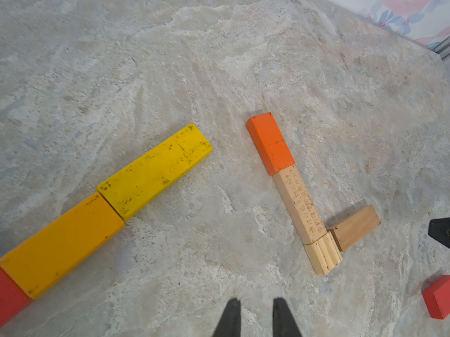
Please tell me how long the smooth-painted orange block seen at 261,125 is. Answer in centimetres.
around 5.9 centimetres
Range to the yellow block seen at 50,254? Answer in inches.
around 5.8 inches
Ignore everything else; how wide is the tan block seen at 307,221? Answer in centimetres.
around 2.8 centimetres
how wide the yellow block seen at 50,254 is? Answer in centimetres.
around 2.9 centimetres
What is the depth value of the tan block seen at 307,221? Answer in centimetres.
around 24.4 centimetres
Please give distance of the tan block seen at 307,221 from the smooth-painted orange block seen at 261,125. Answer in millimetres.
around 104 millimetres
